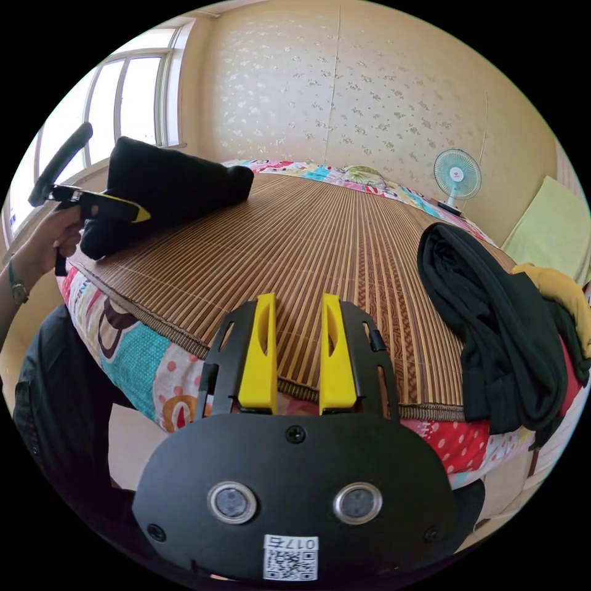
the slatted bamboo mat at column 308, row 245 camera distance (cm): 27.5
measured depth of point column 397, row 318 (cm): 18.3
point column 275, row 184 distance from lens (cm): 60.3
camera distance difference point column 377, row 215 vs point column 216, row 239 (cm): 18.6
